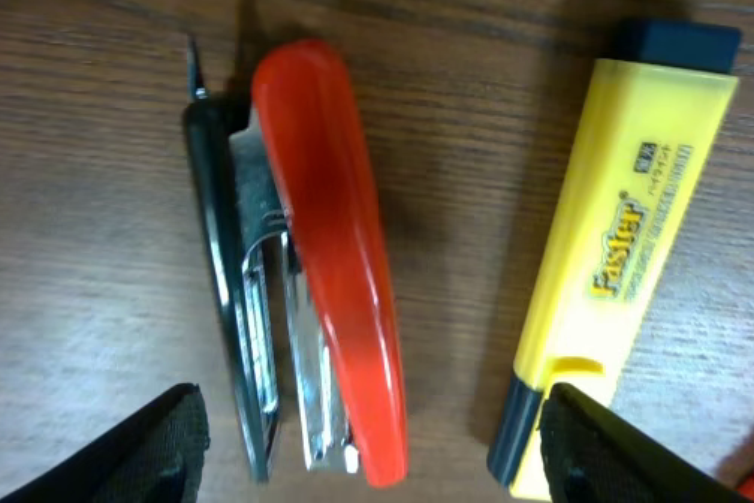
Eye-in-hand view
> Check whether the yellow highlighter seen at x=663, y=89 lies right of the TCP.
Yes.
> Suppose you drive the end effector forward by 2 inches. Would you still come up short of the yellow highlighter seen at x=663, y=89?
No.
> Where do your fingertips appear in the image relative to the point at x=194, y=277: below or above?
Below.
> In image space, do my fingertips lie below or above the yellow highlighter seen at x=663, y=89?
Below.
